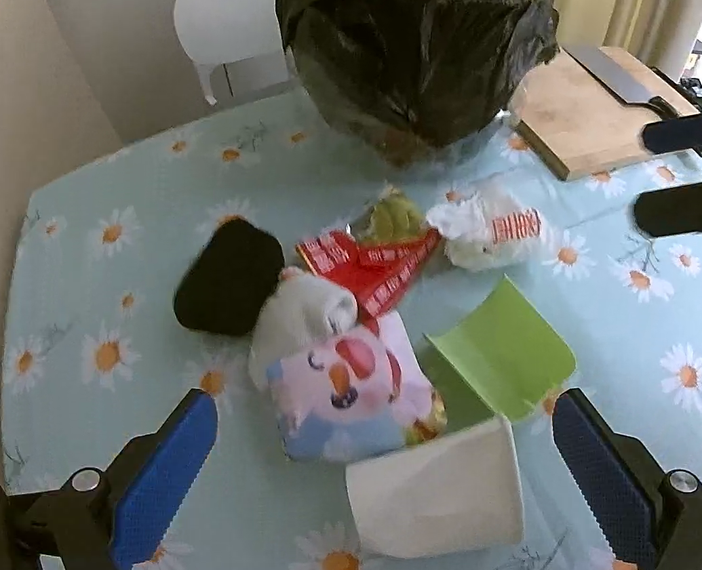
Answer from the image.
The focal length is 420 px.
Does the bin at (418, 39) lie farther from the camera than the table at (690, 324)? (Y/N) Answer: N
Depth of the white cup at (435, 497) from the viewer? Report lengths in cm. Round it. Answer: 19 cm
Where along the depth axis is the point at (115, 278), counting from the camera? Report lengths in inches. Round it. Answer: 13 in
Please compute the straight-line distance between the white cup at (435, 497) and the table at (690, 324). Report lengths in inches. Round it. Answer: 11 in
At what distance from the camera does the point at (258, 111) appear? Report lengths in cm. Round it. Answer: 46 cm
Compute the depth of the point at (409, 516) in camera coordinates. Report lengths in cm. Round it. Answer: 19 cm
